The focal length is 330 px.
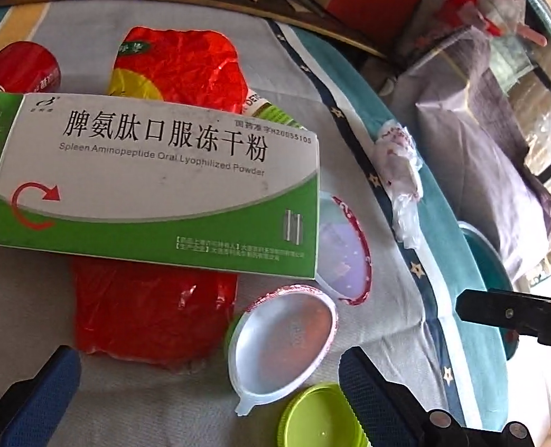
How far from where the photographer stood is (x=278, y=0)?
49.4 centimetres

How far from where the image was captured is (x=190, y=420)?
124 mm

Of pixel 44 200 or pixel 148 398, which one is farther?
pixel 148 398

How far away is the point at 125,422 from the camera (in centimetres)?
11.0

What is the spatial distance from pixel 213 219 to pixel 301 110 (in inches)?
8.60

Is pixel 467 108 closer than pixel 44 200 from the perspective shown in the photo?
No

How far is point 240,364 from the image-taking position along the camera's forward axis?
12.3 centimetres

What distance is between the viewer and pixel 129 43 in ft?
0.535

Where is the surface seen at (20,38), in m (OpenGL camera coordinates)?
(-0.248, 0.210, -0.221)

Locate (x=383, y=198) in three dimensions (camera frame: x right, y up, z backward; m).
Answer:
(0.098, 0.024, -0.282)

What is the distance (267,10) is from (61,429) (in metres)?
0.546

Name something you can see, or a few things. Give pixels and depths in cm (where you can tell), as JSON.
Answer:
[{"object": "lime-green cap", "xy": [323, 434], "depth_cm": 14.5}, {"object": "white-and-green medicine box", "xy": [154, 188], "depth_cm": 11.8}, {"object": "red wrapper", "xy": [160, 325], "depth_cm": 13.0}, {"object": "clear red-rimmed lid", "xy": [344, 250]}, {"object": "white plastic lid", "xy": [283, 349], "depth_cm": 14.0}, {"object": "red cola can", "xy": [13, 69], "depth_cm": 12.7}]

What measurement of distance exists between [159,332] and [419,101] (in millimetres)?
633

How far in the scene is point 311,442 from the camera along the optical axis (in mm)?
140

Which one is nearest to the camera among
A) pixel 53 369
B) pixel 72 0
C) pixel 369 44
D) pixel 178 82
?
pixel 53 369

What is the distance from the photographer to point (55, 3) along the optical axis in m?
0.275

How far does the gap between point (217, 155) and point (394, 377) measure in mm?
173

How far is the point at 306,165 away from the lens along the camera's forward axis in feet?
0.495
